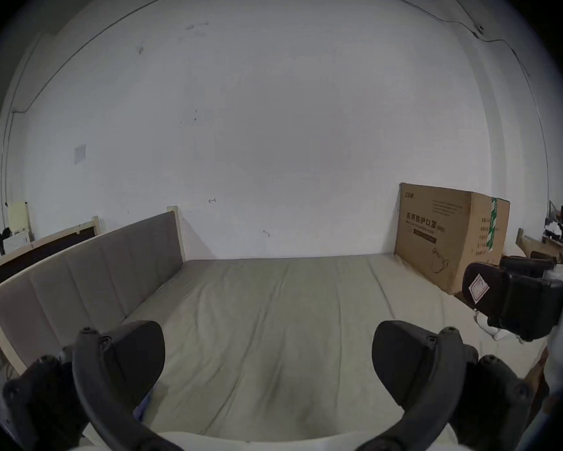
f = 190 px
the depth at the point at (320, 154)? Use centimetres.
roughly 106.5 centimetres
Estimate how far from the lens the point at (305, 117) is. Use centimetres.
roughly 101.0 centimetres
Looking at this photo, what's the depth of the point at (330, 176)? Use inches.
roughly 43.2 inches
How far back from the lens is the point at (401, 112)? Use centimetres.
roughly 98.5 centimetres
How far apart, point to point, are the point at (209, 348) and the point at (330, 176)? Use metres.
roughly 1.062 metres
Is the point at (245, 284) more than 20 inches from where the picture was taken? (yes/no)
yes
